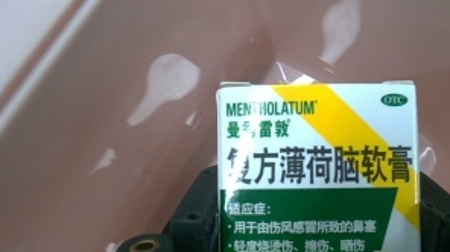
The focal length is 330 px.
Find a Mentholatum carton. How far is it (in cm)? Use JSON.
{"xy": [320, 216], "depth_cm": 8.1}
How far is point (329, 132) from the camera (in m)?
0.082
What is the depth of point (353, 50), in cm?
18.8
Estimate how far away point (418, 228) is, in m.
0.080
